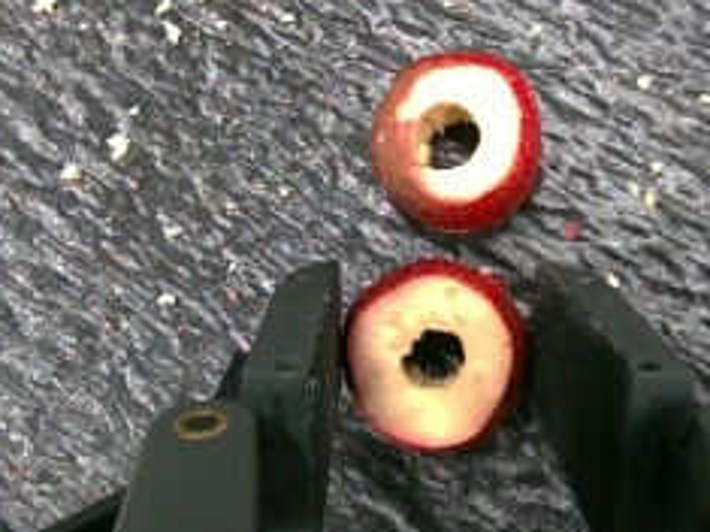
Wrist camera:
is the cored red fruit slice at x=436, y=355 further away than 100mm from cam No.
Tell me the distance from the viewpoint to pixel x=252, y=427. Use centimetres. From the viewpoint of this photo, pixel x=252, y=427 is 6.7cm away.
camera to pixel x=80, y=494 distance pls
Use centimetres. The range from the camera to pixel x=80, y=494 is 12.7cm.
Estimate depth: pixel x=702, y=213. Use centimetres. The depth of pixel x=702, y=213 is 10.7cm.
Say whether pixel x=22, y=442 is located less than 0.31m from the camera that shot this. Yes.
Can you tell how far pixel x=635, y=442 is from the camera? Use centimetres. From where the picture was taken, pixel x=635, y=442 is about 6.8cm away.
